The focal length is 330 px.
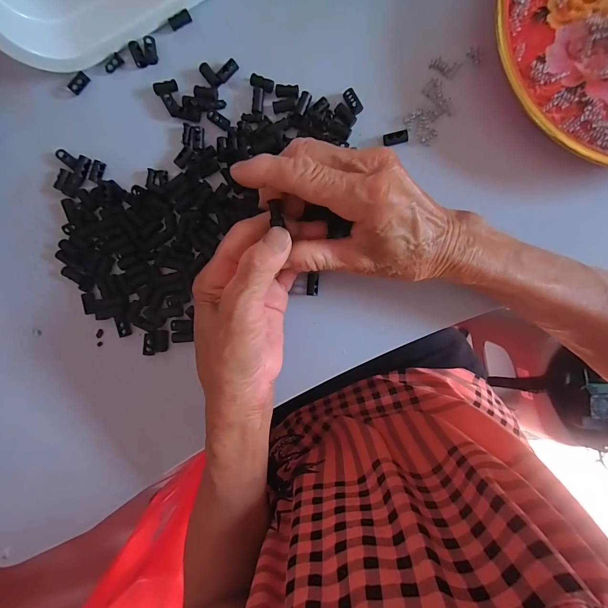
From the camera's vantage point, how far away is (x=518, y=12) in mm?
243

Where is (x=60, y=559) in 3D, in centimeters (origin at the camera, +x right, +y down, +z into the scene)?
(-98.8, 103.7, 135.4)

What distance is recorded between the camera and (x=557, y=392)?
620mm

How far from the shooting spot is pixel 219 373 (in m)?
0.197

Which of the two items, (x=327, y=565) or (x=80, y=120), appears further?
(x=80, y=120)

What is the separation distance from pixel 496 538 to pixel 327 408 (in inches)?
8.55

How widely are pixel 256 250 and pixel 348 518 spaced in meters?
0.195

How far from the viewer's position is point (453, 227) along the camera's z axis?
8.20 inches

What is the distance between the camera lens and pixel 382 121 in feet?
0.860

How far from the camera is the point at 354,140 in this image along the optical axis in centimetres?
26.3

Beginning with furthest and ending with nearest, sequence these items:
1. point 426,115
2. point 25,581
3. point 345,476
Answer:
1. point 25,581
2. point 345,476
3. point 426,115

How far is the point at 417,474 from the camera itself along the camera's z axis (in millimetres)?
274

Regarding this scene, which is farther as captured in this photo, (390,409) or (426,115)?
(390,409)

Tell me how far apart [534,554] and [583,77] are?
316 mm

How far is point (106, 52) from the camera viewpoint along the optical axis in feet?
0.891

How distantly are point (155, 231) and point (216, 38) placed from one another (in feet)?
0.534

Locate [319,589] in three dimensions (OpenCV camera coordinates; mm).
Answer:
(9, 166, 194)

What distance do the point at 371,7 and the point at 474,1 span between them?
0.076 m

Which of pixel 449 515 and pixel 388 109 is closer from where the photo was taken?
pixel 449 515

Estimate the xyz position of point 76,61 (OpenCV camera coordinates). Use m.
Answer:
(-0.181, -0.192, 0.265)

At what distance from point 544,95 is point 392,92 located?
0.366 ft

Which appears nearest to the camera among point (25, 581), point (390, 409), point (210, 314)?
point (210, 314)

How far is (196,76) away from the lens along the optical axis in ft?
0.886
